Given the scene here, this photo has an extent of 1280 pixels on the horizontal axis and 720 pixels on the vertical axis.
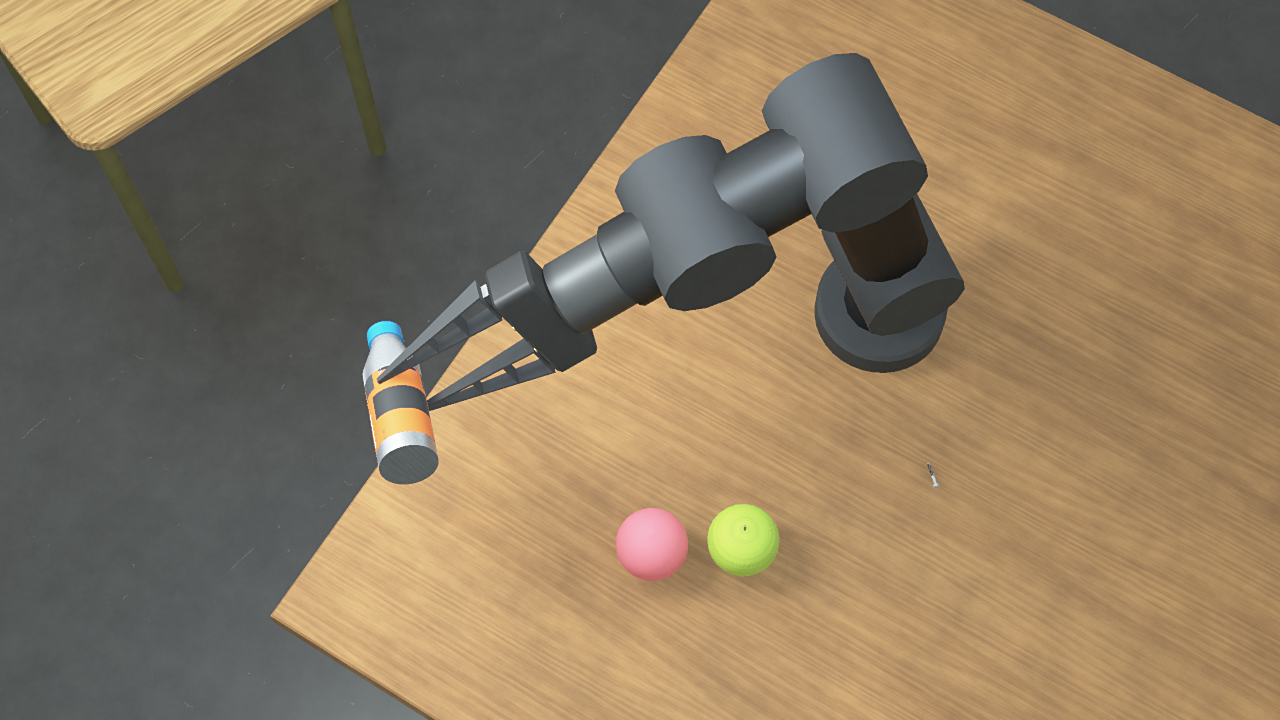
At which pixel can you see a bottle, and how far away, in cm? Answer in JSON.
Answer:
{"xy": [398, 411], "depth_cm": 156.3}

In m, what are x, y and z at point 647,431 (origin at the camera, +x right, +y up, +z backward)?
(0.007, -0.069, -1.834)

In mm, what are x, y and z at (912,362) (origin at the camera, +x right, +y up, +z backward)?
(264, -2, -1846)

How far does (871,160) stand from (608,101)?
162.2 centimetres

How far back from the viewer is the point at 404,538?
70.60 inches

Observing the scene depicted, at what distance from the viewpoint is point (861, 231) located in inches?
62.99

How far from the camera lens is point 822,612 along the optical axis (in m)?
1.76

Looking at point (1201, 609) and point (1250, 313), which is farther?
point (1250, 313)

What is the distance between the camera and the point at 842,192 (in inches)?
57.86

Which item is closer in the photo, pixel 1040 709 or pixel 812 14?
pixel 1040 709

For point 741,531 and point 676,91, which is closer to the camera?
point 741,531

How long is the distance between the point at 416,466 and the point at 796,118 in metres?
0.42

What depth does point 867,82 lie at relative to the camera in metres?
1.50

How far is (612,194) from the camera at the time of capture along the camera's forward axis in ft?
6.36

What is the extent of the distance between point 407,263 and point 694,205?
58.81 inches

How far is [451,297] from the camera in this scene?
2.91 metres

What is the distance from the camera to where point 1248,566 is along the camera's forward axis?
1.77 meters

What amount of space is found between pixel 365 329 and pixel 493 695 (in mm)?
1238
